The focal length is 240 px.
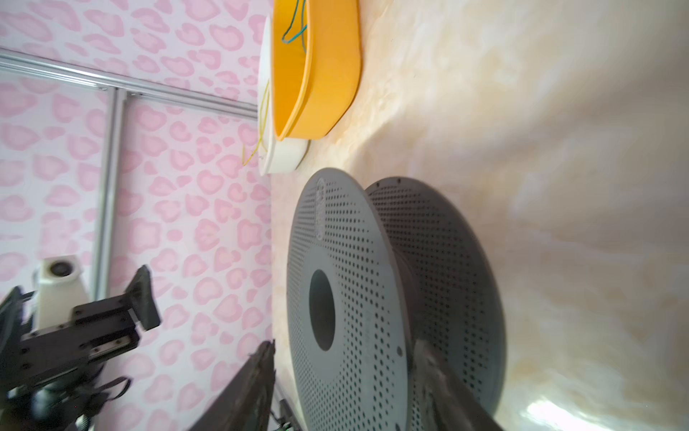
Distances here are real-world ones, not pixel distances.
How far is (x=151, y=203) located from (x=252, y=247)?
28.7cm

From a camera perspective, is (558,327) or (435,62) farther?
(435,62)

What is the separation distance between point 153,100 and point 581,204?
926mm

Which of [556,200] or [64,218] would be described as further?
[64,218]

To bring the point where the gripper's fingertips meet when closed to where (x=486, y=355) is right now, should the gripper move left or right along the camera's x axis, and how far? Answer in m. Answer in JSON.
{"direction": "right", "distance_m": 0.077}

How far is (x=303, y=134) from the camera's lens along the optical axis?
1.068 feet

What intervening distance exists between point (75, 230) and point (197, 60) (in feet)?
1.613

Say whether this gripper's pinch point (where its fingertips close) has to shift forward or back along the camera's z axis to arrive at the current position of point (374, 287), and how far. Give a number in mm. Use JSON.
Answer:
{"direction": "forward", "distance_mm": 18}

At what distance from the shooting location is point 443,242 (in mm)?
155

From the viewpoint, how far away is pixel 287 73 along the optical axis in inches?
14.72

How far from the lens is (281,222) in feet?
1.911

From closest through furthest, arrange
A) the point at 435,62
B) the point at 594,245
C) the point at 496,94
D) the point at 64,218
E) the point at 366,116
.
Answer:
the point at 594,245 → the point at 496,94 → the point at 435,62 → the point at 366,116 → the point at 64,218

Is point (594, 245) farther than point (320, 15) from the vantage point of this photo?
No

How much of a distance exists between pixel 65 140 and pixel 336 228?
2.757ft

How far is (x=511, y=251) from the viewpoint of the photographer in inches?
4.77

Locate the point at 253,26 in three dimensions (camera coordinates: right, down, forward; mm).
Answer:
(-198, -395, 532)

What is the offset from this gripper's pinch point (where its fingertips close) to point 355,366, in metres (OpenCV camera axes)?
(0.008, 0.024, 0.034)

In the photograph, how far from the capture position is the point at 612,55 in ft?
0.297

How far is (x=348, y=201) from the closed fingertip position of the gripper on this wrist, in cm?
7.2

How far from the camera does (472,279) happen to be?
13.6 centimetres

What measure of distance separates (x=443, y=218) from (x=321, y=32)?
0.195 metres

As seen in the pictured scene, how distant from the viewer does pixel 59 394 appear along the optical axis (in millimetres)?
273

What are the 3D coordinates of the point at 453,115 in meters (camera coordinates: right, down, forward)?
(0.070, -0.060, 0.152)

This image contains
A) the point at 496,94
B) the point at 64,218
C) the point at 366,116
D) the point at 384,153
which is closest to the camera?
the point at 496,94

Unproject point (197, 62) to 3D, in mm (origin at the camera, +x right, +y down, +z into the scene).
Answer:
(-373, -372, 620)

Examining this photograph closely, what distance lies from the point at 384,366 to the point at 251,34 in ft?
2.216

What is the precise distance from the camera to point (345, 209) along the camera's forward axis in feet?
0.457
